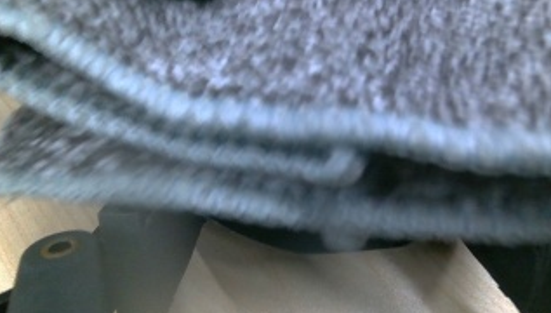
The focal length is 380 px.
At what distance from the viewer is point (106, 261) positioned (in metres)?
0.076

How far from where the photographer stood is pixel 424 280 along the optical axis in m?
0.096

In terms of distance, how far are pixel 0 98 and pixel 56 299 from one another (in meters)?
0.100

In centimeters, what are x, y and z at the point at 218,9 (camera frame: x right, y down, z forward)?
(-0.9, -2.4, 6.1)

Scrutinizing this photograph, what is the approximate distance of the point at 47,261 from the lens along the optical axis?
7.0cm

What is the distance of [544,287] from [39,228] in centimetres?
12.5

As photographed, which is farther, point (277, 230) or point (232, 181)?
point (277, 230)

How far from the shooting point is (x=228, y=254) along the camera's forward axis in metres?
0.102

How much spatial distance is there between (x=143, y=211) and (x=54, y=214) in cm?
4.8

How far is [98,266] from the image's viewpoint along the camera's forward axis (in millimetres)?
68

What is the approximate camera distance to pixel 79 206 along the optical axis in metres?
0.110

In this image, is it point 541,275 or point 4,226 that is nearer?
point 541,275

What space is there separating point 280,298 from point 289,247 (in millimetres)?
12

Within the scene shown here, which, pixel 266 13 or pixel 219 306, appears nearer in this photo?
pixel 266 13

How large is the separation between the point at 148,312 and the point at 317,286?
40 mm

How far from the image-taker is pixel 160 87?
0.168ft

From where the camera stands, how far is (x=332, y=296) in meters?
0.095

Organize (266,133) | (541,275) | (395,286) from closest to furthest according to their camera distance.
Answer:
(266,133)
(541,275)
(395,286)

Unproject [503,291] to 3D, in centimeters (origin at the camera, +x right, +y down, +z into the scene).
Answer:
(5.2, 3.1, 8.4)

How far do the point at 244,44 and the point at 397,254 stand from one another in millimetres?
69

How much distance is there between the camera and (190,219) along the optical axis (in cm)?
9.6

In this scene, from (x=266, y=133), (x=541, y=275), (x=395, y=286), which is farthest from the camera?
(x=395, y=286)

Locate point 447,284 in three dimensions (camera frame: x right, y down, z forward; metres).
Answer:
(0.044, 0.032, 0.095)
